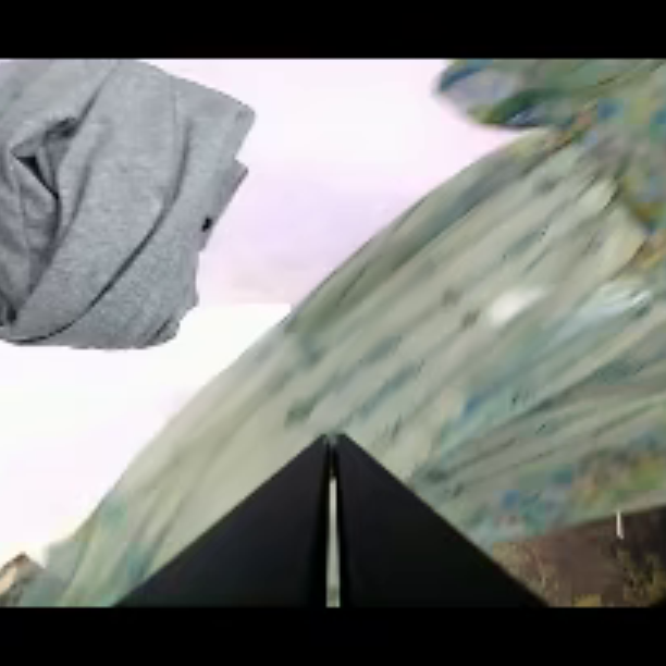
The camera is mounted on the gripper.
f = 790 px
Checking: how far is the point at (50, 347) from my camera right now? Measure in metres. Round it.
0.62 metres
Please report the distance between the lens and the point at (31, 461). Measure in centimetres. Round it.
59 centimetres
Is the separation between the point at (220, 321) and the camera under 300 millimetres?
No
